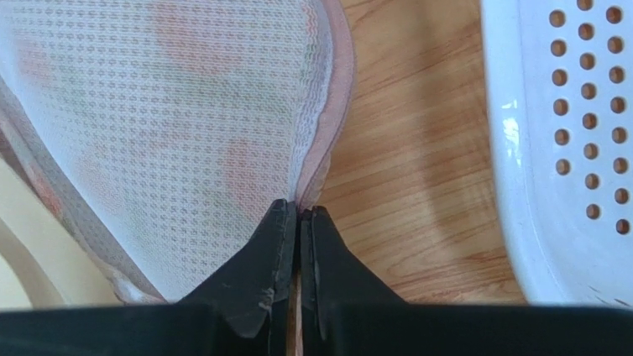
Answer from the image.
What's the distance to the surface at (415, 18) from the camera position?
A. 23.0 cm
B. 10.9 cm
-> A.
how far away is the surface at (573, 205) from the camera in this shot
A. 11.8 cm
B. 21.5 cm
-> B.
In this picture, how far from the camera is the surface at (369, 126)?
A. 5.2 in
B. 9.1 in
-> B.
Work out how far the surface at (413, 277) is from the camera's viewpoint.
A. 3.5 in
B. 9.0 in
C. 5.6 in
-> B.
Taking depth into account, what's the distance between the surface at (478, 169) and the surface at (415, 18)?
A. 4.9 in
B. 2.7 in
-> B.
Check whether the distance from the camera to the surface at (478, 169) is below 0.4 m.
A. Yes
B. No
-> A.
